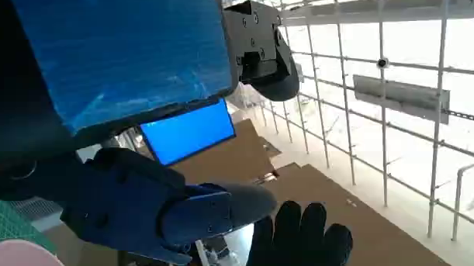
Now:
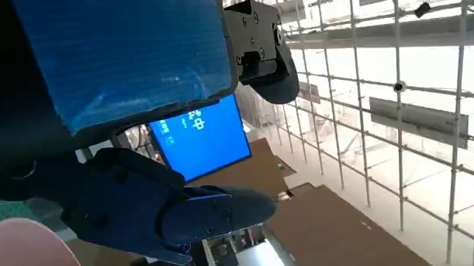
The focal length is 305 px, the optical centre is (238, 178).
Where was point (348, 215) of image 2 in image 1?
[334, 193]
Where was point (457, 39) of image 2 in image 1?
[440, 13]
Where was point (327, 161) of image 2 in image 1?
[312, 141]
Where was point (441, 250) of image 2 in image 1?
[422, 225]
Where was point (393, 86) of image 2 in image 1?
[377, 63]
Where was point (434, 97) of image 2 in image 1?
[416, 73]
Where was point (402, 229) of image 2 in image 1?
[386, 206]
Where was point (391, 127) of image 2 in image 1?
[375, 104]
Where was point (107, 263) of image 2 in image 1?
[93, 250]
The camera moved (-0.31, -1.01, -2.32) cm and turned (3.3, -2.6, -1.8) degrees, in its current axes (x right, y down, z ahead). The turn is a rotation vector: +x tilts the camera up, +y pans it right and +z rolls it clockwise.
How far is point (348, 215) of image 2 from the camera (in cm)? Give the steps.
Match in image 1: (334, 193)
Lens distortion: small
Corrected for the turn = (334, 193) rotated by (-3.3, 2.6, 1.8) degrees = (349, 214)
Shift in x = 349 - 348 = 1 px, too small to triangulate
Estimated depth ~ 304.0 cm
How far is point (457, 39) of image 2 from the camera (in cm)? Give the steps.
Match in image 1: (440, 13)
Lens distortion: small
Corrected for the turn = (440, 13) rotated by (-3.3, 2.6, 1.8) degrees = (459, 37)
Shift in x = 459 - 457 = 2 px, too small to triangulate
Estimated depth ~ 208.4 cm
